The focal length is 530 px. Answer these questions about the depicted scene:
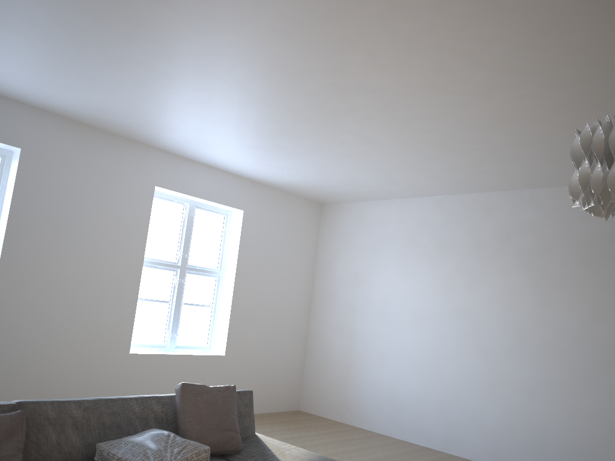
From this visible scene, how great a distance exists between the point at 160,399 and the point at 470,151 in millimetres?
3149

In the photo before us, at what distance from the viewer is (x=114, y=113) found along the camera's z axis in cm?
458

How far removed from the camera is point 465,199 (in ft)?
19.5

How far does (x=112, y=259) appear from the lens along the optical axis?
5.16m

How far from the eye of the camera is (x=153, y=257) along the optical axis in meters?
5.77

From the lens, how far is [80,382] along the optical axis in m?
4.93

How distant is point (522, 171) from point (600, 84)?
1.85 m

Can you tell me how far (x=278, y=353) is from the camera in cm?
677

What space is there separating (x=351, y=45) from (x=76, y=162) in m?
3.09

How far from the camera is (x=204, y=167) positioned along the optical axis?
5.97 meters

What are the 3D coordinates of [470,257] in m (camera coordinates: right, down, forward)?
(1.77, 0.21, 5.77)

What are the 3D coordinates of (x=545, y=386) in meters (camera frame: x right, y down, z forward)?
(2.25, 1.39, 5.03)

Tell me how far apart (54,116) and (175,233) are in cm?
177

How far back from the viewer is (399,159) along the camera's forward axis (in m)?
4.96

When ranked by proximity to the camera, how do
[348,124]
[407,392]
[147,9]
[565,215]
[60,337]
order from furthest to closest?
[407,392], [565,215], [60,337], [348,124], [147,9]

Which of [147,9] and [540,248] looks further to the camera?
[540,248]

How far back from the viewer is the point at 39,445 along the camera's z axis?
2.45 m

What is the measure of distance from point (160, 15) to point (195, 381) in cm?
408

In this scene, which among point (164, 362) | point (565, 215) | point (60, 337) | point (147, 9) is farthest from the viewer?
point (164, 362)

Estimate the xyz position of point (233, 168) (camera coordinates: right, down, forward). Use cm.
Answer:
(-83, -79, 597)

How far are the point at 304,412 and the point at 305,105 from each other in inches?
173

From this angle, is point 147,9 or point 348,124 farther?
point 348,124

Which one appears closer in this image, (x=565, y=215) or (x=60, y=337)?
(x=60, y=337)
